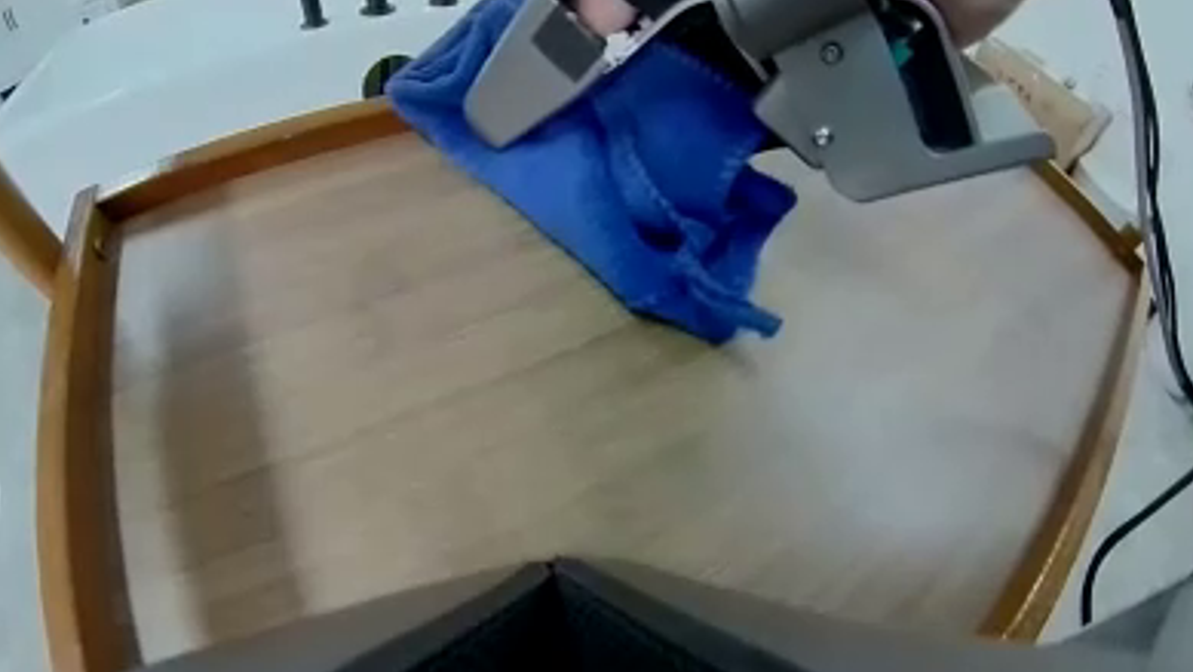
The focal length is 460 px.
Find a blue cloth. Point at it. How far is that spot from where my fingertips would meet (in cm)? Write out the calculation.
Where the fingertips would meet: pixel (583, 547), depth: about 11.0 cm
Blue cloth: pixel (645, 182), depth: about 13.6 cm
Ahead = object depth - fingertip depth = 13.6 - 11.0 = 2.6 cm
Right of the fingertips: about 2.1 cm
Down from the fingertips: about -9.9 cm
Straight-line distance = sqrt(ahead^2 + right^2 + down^2) = sqrt(2.6^2 + 2.1^2 + (-9.9)^2) = 10.4 cm
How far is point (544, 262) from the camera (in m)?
0.165
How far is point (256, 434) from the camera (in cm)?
11.9
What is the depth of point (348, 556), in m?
0.105
